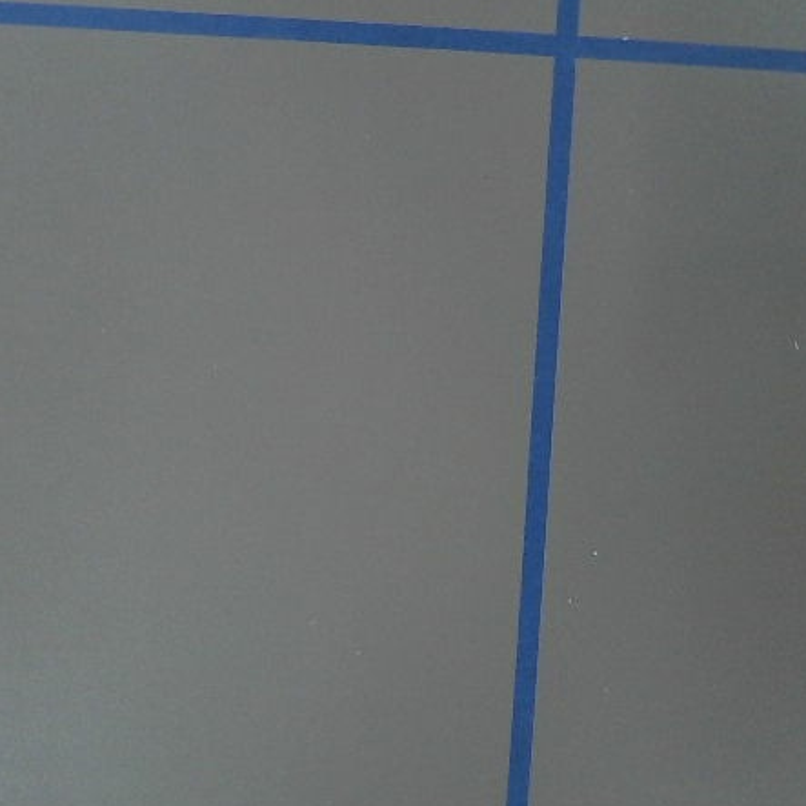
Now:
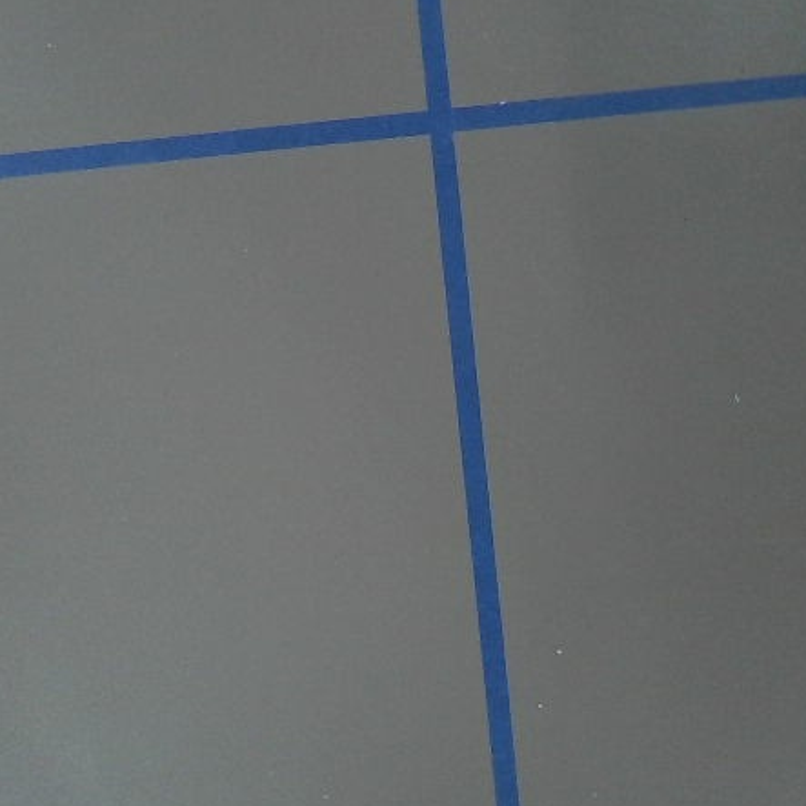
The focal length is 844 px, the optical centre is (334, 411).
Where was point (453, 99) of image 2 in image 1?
[581, 27]
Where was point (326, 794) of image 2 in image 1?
[358, 652]
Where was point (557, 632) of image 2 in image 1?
[595, 536]
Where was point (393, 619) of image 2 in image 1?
[447, 500]
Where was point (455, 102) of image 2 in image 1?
[582, 31]
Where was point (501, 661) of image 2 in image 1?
[539, 554]
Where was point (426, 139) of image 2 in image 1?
[550, 60]
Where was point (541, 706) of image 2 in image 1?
[569, 602]
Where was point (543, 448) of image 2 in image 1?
[610, 364]
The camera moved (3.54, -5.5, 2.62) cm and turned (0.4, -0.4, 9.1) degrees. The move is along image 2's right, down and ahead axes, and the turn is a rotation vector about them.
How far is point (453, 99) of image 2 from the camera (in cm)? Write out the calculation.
In image 1: (581, 27)
Lens distortion: small
With the camera's turn undone = (581, 27) rotated by (-0.4, 0.4, -9.1) degrees = (523, -1)
Shift in y = -1 - 99 = -100 px
Pixels from centre = -1 - 411 = -412 px
Depth = (focal length * move down - pixels from centre * move ahead) / shift = (844 * (-5.5) - (-412) * 2.62) / (-100) = (-4642 - (-1079.44)) / (-100) = -3562.56 / (-100) = 35.6 cm
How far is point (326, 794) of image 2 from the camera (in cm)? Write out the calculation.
In image 1: (358, 652)
Lens distortion: small
With the camera's turn undone = (358, 652) rotated by (-0.4, 0.4, -9.1) degrees = (402, 651)
Shift in y = 651 - 794 = -143 px
Pixels from centre = 651 - 411 = 240 px
Depth = (focal length * move down - pixels from centre * move ahead) / shift = (844 * (-5.5) - 240 * 2.62) / (-143) = (-4642 - 628.8) / (-143) = -5270.8 / (-143) = 36.9 cm
